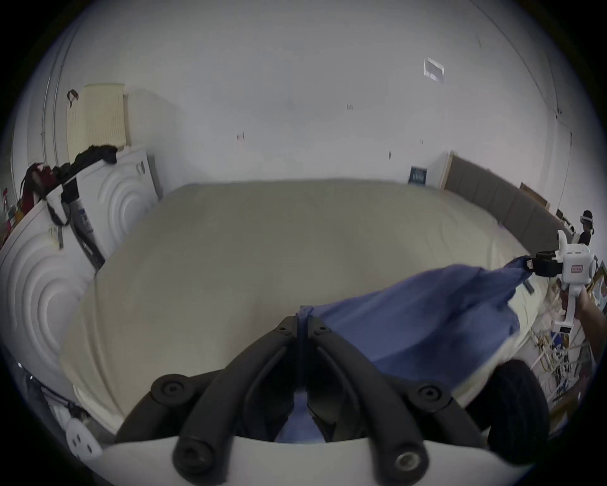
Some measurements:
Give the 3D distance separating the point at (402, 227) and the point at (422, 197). About 50.3 centimetres.
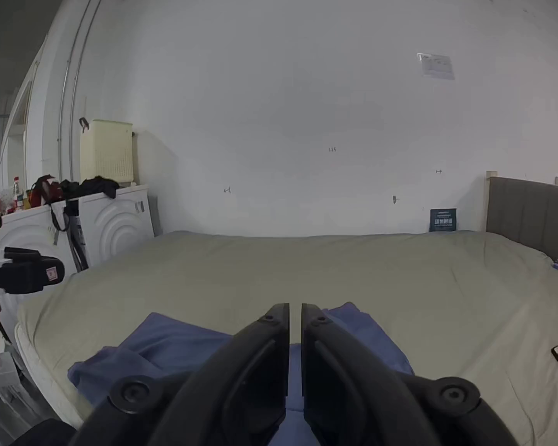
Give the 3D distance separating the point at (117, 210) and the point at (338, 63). About 155.8 centimetres.
